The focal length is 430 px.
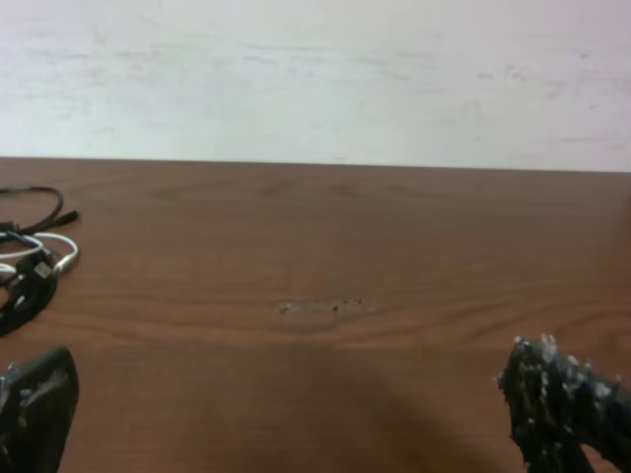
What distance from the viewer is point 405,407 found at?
0.938ft

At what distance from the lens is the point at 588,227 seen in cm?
51.6

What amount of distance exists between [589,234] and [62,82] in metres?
0.669

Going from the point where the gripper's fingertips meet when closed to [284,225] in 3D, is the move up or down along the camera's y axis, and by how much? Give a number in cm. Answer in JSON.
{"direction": "up", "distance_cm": 4.7}

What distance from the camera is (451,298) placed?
38.5 centimetres

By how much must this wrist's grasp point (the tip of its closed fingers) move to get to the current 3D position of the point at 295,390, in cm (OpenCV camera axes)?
(-0.6, 7.0, 19.4)

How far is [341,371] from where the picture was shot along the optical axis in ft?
1.007

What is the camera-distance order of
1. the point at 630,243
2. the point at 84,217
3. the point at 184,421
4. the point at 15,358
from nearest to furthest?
the point at 184,421, the point at 15,358, the point at 84,217, the point at 630,243

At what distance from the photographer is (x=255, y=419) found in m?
0.267

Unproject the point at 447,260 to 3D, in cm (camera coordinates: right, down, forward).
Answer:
(13.0, 2.4, 43.5)

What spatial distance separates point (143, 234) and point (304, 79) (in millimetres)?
290

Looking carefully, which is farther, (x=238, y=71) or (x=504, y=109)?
(x=504, y=109)

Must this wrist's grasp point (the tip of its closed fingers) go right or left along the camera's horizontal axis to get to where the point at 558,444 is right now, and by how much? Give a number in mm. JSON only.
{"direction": "right", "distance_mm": 54}

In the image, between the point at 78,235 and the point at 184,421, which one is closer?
the point at 184,421

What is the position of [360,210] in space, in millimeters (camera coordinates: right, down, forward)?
(52, -30, 509)

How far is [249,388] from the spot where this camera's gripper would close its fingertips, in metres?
0.207

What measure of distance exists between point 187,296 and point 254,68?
327mm

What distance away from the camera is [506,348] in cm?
34.0

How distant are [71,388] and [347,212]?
0.429 meters

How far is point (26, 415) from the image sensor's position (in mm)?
72

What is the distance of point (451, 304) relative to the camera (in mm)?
378

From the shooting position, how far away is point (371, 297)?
377mm

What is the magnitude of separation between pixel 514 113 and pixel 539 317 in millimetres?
342

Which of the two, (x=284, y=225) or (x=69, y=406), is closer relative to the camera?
(x=69, y=406)

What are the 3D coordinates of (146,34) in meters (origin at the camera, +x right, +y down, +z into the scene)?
(-0.210, -0.251, 0.511)

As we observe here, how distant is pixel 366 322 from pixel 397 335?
0.087 feet

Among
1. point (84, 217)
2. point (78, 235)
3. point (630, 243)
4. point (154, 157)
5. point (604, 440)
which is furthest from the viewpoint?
point (154, 157)
